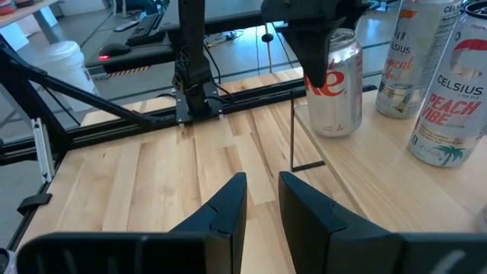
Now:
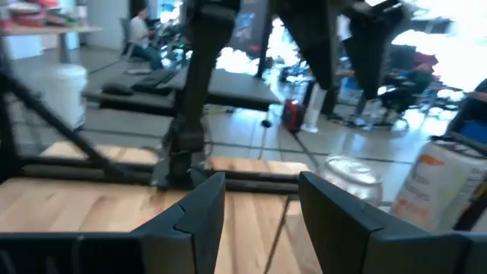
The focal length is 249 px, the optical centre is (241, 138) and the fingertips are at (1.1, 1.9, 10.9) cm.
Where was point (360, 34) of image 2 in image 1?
out of view
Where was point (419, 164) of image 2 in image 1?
[399, 22]
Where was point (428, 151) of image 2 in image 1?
[404, 6]
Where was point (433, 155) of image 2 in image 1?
[408, 8]
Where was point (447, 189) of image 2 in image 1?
[425, 36]
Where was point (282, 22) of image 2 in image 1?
out of view
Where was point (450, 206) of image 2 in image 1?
[430, 51]
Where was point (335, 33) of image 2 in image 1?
out of view
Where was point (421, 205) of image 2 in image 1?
[406, 58]
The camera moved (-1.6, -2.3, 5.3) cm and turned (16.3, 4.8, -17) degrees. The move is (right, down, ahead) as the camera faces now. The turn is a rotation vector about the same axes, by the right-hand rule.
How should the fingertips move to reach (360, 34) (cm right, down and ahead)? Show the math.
Same point in image 1: out of view, so can't triangulate
Depth ~ 25.2 cm
Right of the camera ~ 12.1 cm
Down from the camera ~ -10.7 cm
Offset = (right, down, depth) - fingertips = (12.1, -10.7, 25.2) - (1.1, 1.9, 10.9) = (11.0, -12.6, 14.3) cm
Would closing now pinch that exact spot? no
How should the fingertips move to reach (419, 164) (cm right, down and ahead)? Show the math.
Same point in image 1: (399, 22)
Lens distortion: small
Corrected for the turn = (399, 22) rotated by (-16.3, -4.8, 17) degrees = (377, 144)
Parallax in x = 377 - 419 = -42 px
Pixels from centre = 377 - 241 = 136 px
Depth = (focal length * move right - pixels from centre * move ahead) / parallax = (249 * (-1.6) - 136 * 5.3) / (-42) = (-398.4 - 720.8) / (-42) = -1119.2 / (-42) = 26.6 cm
Right of the camera ~ 19.3 cm
Down from the camera ~ 2.8 cm
Offset = (right, down, depth) - fingertips = (19.3, 2.8, 26.6) - (1.1, 1.9, 10.9) = (18.2, 0.9, 15.7) cm
Would closing now pinch that exact spot? no
